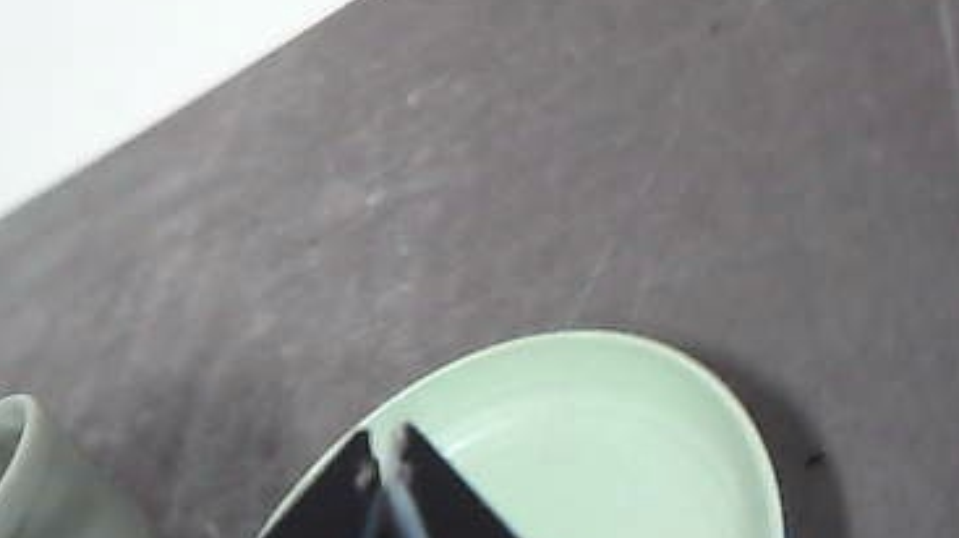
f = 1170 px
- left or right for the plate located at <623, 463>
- Right, no doubt.
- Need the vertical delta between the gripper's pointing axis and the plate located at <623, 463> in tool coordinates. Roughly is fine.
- You need 0.13 m down.
